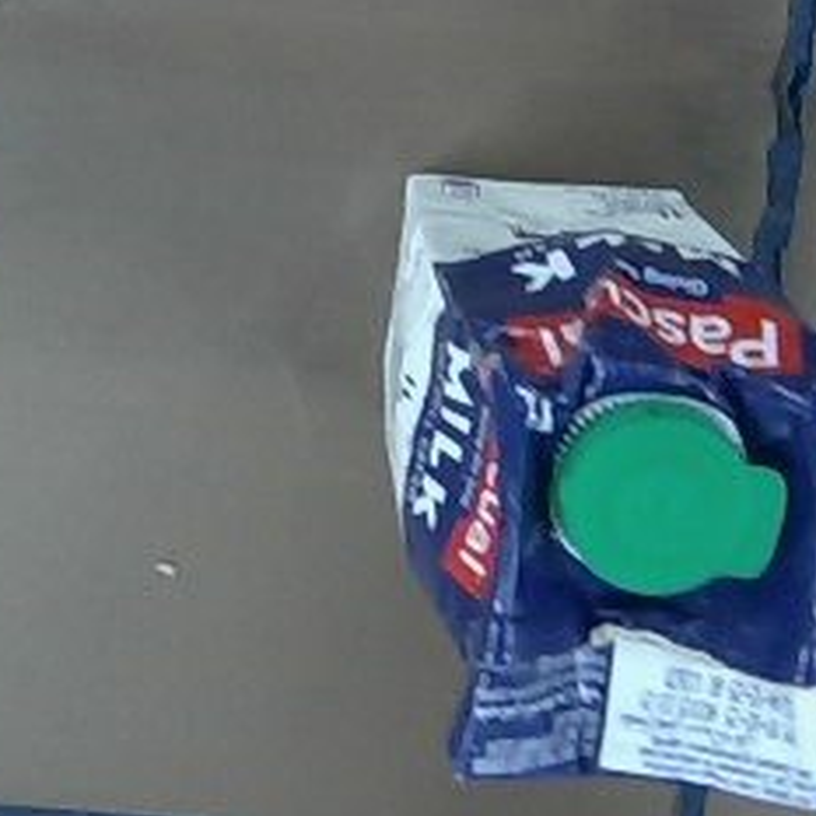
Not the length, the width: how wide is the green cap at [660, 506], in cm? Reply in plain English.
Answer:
The width of the green cap at [660, 506] is 3.7 centimeters.
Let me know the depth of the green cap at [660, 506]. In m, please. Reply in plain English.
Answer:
The green cap at [660, 506] lies at roughly 0.258 meters from the camera.
